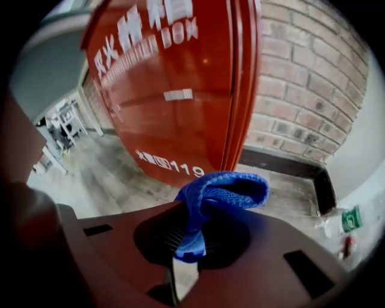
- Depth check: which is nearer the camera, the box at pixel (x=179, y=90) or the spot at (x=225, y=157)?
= box at pixel (x=179, y=90)
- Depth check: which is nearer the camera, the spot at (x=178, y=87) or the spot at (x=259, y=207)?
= spot at (x=178, y=87)
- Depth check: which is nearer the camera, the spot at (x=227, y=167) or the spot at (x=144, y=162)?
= spot at (x=227, y=167)
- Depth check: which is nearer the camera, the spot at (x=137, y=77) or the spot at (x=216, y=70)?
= spot at (x=216, y=70)
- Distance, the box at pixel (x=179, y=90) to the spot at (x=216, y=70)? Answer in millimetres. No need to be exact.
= 43
